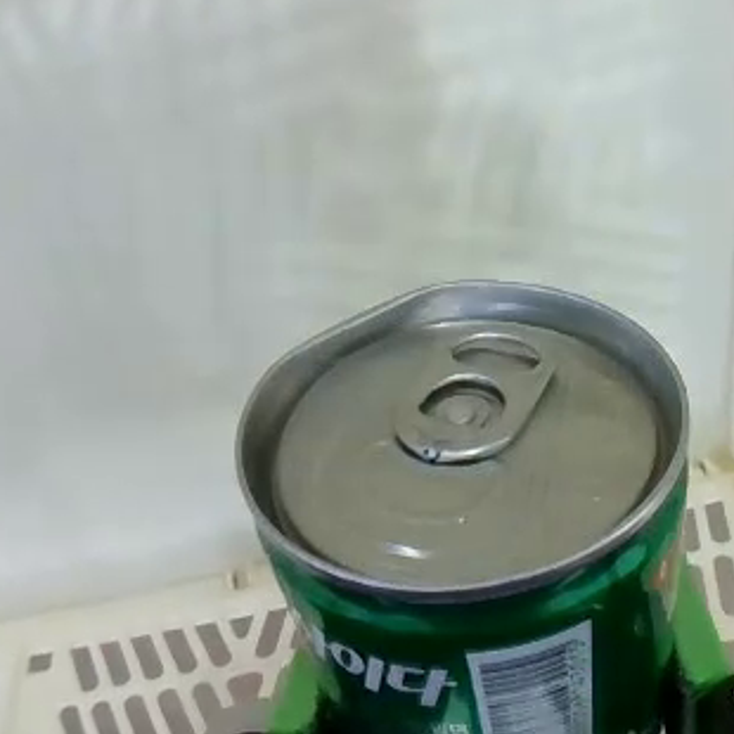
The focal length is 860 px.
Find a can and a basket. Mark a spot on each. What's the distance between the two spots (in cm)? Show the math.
Can: at (462, 460), depth ~ 10.0 cm
Basket: at (98, 93), depth ~ 19.5 cm
Gap in the image plane ~ 12.3 cm
Depth gap = 19.5 - 10.0 = 9.5 cm
Straight-line distance = sqrt(gap in the image plane**2 + depth gap**2) = sqrt(12.3**2 + 9.5**2) = 15.5 cm
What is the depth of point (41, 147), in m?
0.20
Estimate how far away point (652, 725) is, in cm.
11.8
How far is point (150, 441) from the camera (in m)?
0.25
